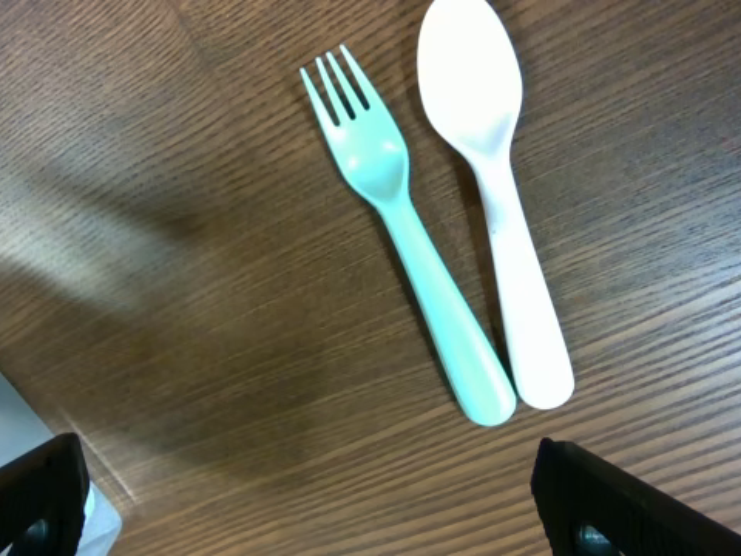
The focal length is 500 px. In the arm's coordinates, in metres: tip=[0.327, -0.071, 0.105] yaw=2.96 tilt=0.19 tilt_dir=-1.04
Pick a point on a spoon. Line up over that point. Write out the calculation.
Spoon: at (497, 170)
Spot straight below the gripper: (359, 282)
Error right in the image ≈ 0.048 m
Error up in the image ≈ 0.047 m
Image right, in the arm's axes = (cos(yaw), sin(yaw)) = (cos(2.96), sin(2.96)) = (-0.984, 0.181)
Image up, in the arm's axes = (-sin(yaw), cos(yaw)) = (-0.181, -0.984)
Move = error right × image right + error up × image up = 0.048 × (-0.984, 0.181) + 0.047 × (-0.181, -0.984) = (-0.056, -0.038) m
Target = tip + move = (0.327, -0.071) + (-0.056, -0.038) = (0.271, -0.109) m
Length of the move = √((-0.056)² + (-0.038)²) = 0.068 m
Lined up before moving (within 0.02 m)? 0.068 ≥ 0.02, so no
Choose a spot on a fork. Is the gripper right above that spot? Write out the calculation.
Fork: at (412, 232)
Spot straight below the gripper: (359, 282)
Error right in the image ≈ 0.020 m
Error up in the image ≈ 0.024 m
Image right, in the arm's axes = (cos(yaw), sin(yaw)) = (cos(2.96), sin(2.96)) = (-0.984, 0.181)
Image up, in the arm's axes = (-sin(yaw), cos(yaw)) = (-0.181, -0.984)
Move = error right × image right + error up × image up = 0.020 × (-0.984, 0.181) + 0.024 × (-0.181, -0.984) = (-0.024, -0.020) m
Target = tip + move = (0.327, -0.071) + (-0.024, -0.020) = (0.303, -0.091) m
Length of the move = √((-0.024)² + (-0.020)²) = 0.031 m
Lined up (within 0.02 m)? 0.031 ≥ 0.02, so no
